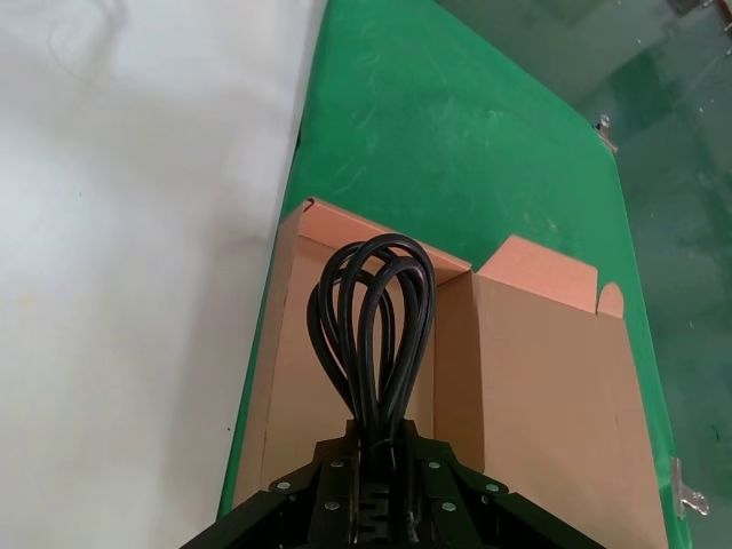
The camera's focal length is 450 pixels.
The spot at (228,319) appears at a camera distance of 33.5 centimeters.
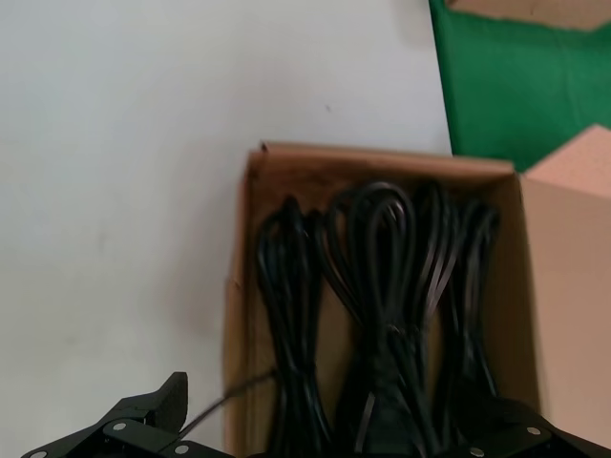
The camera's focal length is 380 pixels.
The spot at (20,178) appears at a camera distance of 22.3 centimeters.
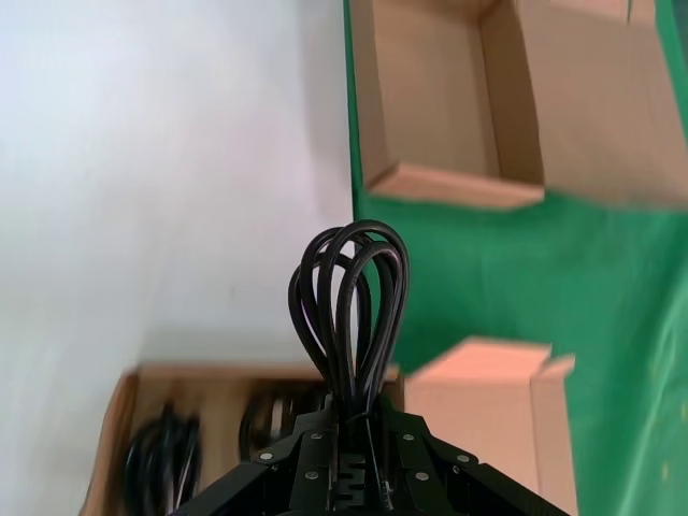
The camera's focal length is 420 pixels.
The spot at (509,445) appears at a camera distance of 37.3 centimeters.
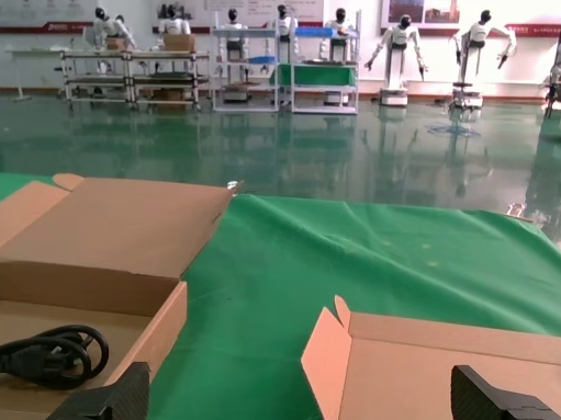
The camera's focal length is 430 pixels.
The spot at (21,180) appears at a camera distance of 87.2 centimeters.
